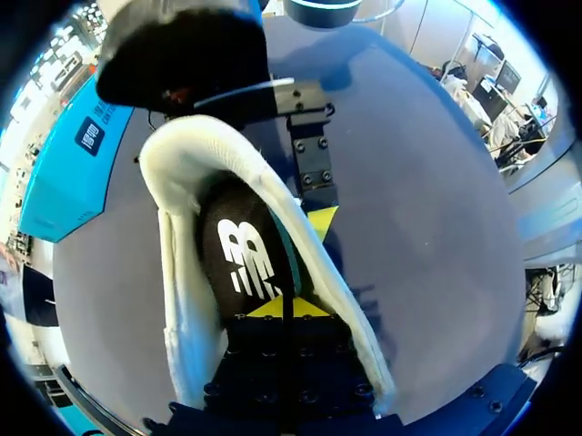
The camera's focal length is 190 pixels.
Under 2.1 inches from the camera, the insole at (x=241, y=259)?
No.
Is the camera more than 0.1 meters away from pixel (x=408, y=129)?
Yes.
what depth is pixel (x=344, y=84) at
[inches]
Approx. 8.4 inches.
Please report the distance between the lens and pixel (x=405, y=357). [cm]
Approx. 12.4 centimeters.
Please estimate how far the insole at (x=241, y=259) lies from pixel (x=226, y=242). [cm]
Approx. 1.2 centimeters.
